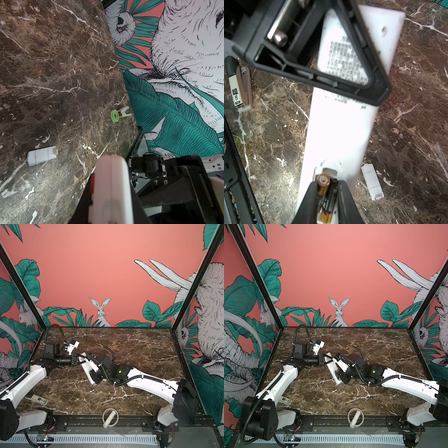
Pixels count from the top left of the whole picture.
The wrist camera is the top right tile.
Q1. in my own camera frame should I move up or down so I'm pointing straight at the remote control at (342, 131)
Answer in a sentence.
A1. Go up.

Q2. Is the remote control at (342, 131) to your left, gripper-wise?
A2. Nope

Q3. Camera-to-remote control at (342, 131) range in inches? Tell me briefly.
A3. Roughly 3.7 inches.

